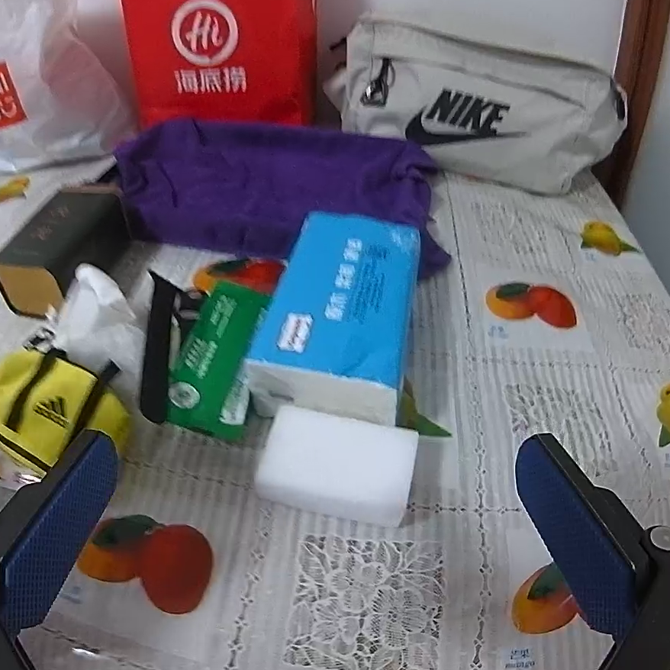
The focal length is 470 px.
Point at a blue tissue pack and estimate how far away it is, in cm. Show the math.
Location: (330, 344)
Edge pixels: (267, 309), (409, 327)
Apparent size = sqrt((409 - 267)**2 + (327 - 309)**2) = 143 px
Real size ~ 8.6 cm
Distance from the camera = focal length * real size / apparent size = 470 * 8.6 / 143 = 28.3 cm
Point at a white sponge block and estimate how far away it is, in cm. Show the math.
Location: (330, 465)
Edge pixels: (264, 450), (411, 480)
Apparent size = sqrt((411 - 264)**2 + (480 - 450)**2) = 150 px
Real size ~ 7.9 cm
Distance from the camera = focal length * real size / apparent size = 470 * 7.9 / 150 = 24.8 cm
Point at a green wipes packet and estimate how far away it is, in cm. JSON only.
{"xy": [207, 388], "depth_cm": 27.4}
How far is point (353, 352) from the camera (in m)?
0.259
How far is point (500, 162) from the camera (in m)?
0.500
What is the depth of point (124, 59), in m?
0.610
